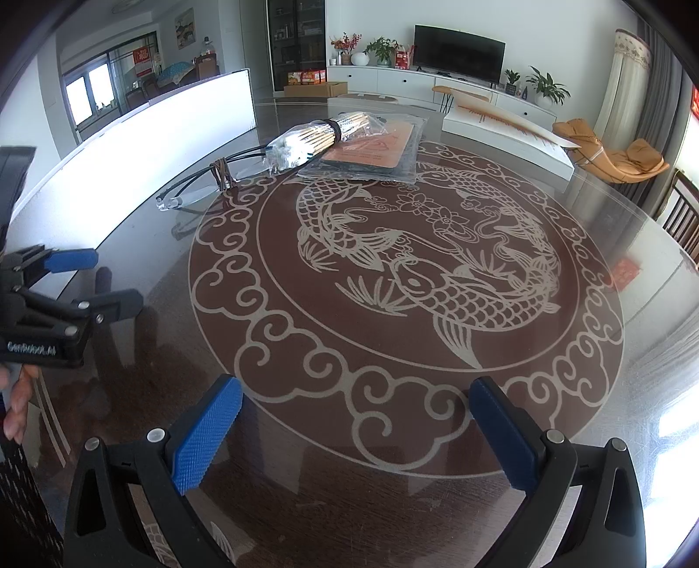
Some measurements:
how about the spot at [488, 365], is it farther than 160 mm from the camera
No.
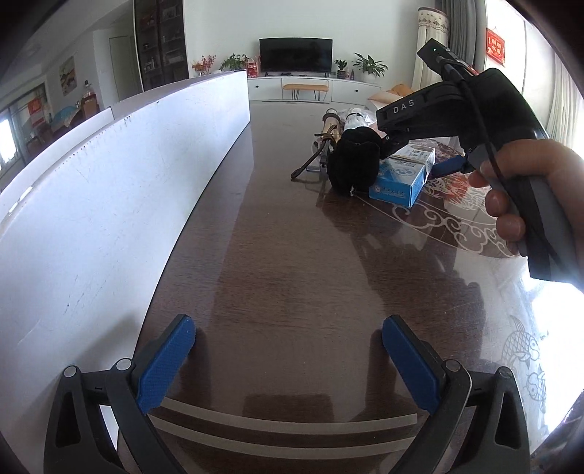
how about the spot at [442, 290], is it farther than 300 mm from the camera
No.
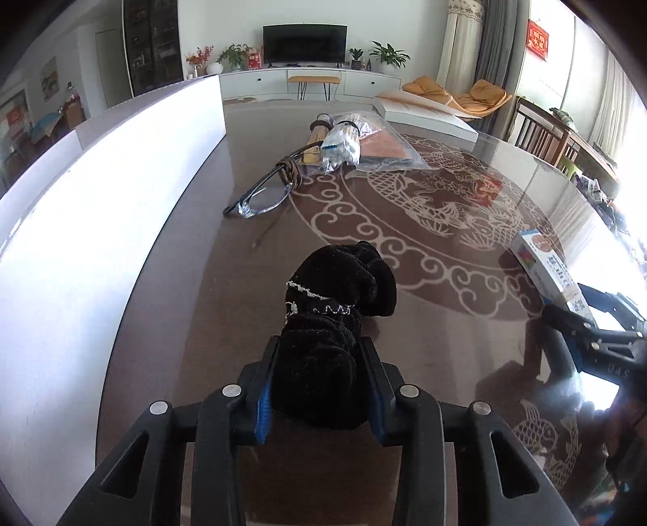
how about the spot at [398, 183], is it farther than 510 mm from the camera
No.
